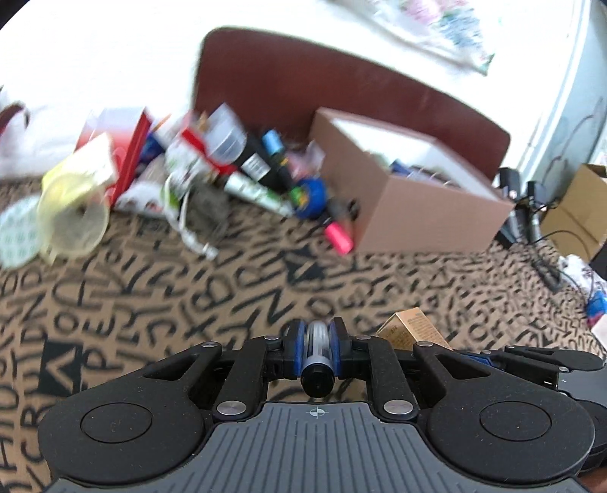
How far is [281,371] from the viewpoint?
9.8cm

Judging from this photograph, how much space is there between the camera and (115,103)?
33.4cm

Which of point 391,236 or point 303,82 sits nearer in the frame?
point 391,236

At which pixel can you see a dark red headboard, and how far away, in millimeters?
(342, 91), 461 millimeters

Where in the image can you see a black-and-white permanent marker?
[318,357]

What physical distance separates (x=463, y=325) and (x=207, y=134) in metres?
0.409

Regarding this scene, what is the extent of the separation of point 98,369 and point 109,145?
10.53 inches

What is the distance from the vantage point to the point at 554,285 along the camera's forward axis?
1.535 feet

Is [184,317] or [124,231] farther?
[124,231]

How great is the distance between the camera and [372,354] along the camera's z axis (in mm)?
90

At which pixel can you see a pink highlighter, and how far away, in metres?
(340, 237), 0.362 metres

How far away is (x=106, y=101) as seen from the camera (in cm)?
32.2

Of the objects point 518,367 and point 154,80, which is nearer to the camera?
point 518,367

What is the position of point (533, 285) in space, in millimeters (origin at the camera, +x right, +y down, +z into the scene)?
(456, 59, 456)

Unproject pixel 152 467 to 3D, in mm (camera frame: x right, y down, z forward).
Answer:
(-31, 41, 36)

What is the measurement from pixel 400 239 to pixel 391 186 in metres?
0.096

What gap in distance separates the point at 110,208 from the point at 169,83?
9.18 inches

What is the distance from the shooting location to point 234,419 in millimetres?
55

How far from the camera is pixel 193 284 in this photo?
260 millimetres

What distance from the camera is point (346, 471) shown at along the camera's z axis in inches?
1.59

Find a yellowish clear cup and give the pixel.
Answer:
(72, 216)

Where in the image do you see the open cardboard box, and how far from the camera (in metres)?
[410,205], 0.331 metres
